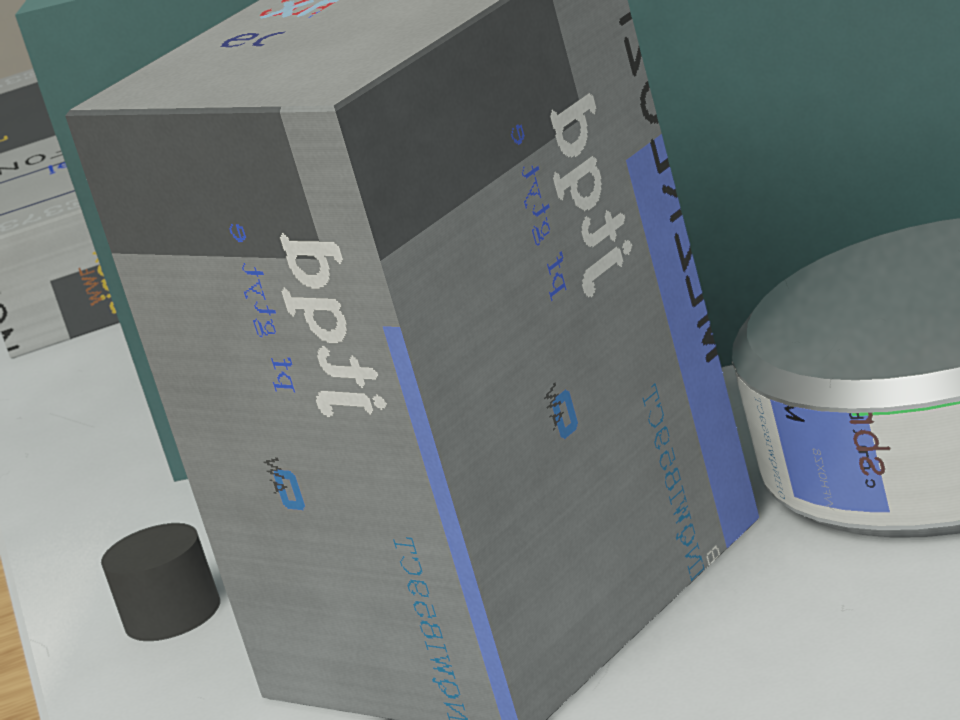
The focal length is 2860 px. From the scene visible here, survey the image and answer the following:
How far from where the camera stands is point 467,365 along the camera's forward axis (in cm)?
51.2

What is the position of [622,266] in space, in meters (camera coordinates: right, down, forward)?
(0.027, -0.018, 0.547)

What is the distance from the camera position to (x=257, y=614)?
561 mm

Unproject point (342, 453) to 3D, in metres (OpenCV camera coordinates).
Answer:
(-0.025, 0.017, 0.523)

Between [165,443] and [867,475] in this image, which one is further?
[165,443]

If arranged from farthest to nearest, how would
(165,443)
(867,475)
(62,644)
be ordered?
1. (165,443)
2. (62,644)
3. (867,475)

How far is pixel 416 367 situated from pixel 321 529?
5.0cm

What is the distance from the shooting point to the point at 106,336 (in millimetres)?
793

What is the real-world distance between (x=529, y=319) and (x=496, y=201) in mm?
24

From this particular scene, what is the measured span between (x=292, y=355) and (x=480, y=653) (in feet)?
0.213

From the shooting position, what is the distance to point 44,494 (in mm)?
701

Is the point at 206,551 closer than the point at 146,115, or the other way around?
the point at 146,115

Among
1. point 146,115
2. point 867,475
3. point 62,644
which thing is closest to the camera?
point 146,115

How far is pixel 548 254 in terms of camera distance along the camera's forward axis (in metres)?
0.529

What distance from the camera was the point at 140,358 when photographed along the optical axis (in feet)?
2.211

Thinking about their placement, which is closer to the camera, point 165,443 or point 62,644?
point 62,644

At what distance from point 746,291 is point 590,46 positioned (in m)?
0.132

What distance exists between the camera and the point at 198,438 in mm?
546

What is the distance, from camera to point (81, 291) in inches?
31.24

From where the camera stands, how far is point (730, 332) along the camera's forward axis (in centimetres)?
65.9

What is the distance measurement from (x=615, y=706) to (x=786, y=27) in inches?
6.79

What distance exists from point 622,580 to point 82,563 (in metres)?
0.159

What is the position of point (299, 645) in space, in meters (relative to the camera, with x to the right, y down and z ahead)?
(-0.035, 0.056, 0.557)
